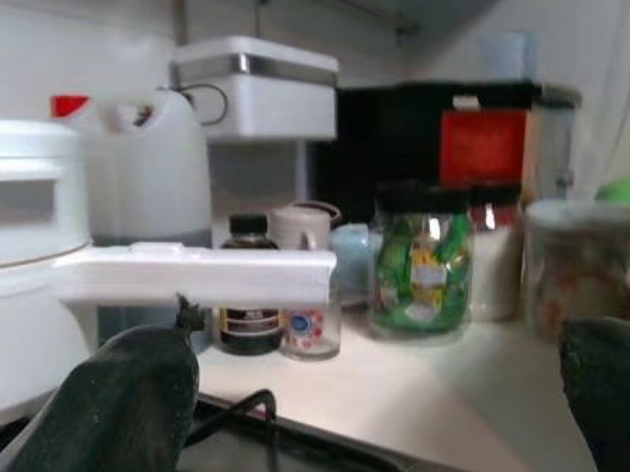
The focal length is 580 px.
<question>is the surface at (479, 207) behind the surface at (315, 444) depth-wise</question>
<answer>Yes</answer>
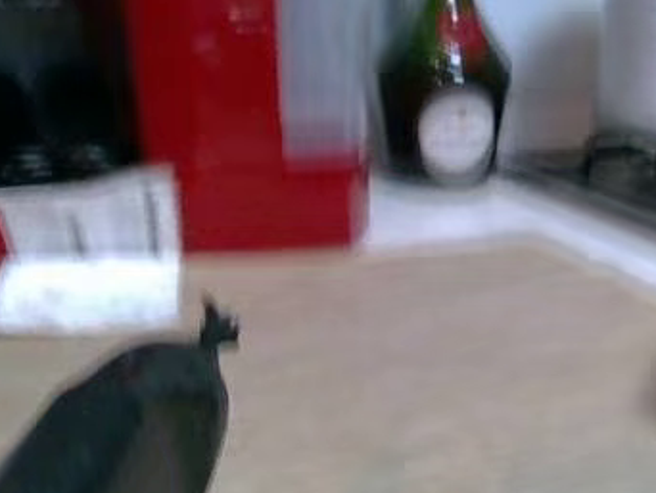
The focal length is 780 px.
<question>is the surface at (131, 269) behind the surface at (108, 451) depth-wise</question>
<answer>Yes</answer>
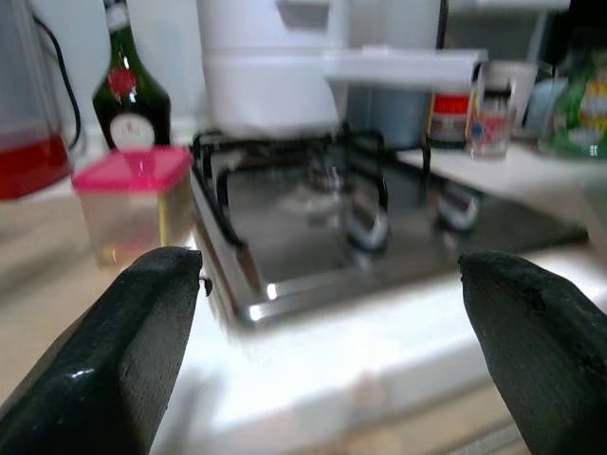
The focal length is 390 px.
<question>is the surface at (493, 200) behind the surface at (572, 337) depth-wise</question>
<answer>Yes</answer>
